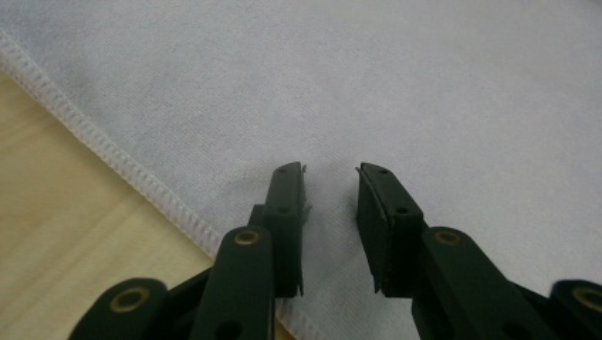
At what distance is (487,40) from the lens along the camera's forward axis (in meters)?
0.21

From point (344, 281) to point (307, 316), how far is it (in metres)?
0.02

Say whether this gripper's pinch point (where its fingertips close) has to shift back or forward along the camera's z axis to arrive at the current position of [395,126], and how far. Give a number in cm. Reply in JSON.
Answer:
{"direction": "forward", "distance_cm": 4.2}

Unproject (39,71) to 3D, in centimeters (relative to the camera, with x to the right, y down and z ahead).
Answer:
(-8.2, -3.1, 9.6)

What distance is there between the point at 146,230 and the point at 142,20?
0.273ft

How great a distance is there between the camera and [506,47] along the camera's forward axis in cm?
21.0

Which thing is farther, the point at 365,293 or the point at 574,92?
the point at 574,92

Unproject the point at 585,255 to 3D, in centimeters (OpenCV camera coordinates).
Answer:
(13.4, 4.0, 14.4)

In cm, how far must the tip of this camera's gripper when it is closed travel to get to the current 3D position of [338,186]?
0.6

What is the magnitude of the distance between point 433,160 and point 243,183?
0.10m

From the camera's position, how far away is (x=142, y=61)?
4.44 inches

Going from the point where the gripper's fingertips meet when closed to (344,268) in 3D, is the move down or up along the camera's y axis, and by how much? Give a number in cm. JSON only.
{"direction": "down", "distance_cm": 2.4}

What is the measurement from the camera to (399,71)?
173mm

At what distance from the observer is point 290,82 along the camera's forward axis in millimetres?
140

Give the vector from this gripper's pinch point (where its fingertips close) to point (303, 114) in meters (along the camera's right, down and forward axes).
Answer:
(-0.009, -0.032, 0.020)

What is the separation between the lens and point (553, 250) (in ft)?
0.46

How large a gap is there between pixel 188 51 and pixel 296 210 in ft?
0.29

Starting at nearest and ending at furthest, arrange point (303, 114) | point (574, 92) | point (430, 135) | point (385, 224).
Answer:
point (385, 224), point (303, 114), point (430, 135), point (574, 92)

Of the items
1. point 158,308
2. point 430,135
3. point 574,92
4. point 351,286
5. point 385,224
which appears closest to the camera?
point 158,308

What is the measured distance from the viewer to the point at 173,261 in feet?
0.33

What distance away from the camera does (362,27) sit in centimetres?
17.6

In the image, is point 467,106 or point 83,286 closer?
point 83,286

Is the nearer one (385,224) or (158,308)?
(158,308)

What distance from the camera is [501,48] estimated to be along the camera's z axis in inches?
8.18

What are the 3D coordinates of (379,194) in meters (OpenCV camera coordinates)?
(0.021, 0.007, 0.083)

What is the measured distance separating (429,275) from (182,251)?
2.90 inches

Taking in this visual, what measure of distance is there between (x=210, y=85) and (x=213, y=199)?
1.93 inches
